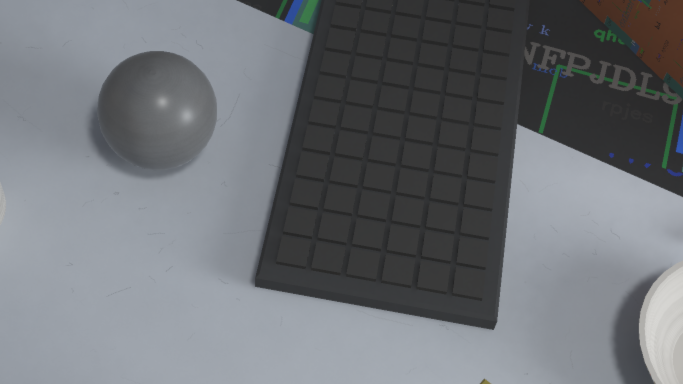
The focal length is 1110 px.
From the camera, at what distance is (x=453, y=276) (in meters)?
0.595

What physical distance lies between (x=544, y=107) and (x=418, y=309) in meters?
0.168

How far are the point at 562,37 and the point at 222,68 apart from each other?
218 mm

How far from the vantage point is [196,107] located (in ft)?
1.955

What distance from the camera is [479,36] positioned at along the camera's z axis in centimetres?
68.5

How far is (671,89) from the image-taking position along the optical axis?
0.693m

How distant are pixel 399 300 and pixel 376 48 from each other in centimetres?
17.0

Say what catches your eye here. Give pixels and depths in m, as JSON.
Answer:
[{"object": "ball", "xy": [157, 110], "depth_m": 0.585}, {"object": "keyboard", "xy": [405, 134], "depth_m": 0.644}]

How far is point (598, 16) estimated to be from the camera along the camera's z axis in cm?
72.0

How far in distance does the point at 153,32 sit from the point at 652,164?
0.315 m

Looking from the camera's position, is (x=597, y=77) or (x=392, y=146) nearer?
(x=392, y=146)

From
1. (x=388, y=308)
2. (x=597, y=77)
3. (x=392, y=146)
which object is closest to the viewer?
(x=388, y=308)

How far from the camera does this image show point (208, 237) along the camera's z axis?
0.614 m

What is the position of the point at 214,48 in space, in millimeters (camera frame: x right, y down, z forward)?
(-79, -89, 688)

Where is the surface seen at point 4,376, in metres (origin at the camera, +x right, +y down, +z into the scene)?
(-0.172, 0.094, 0.562)

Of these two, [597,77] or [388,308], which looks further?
[597,77]

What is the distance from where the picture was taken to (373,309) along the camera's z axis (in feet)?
1.957

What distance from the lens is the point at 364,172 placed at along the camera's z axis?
0.628m
